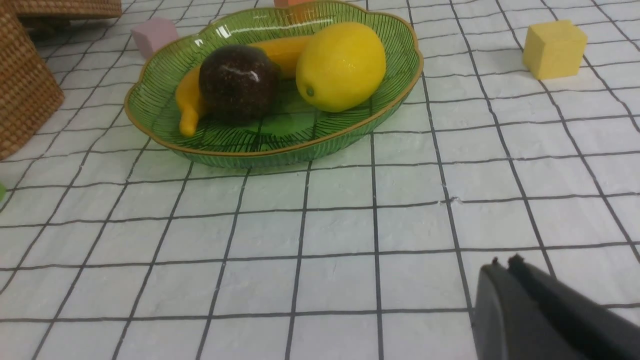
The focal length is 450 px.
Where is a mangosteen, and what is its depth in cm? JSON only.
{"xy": [238, 81], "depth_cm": 35.2}
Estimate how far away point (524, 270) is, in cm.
10.3
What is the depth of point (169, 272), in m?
0.283
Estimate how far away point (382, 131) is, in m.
0.358
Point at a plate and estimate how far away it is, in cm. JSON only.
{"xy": [301, 134], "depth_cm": 36.7}
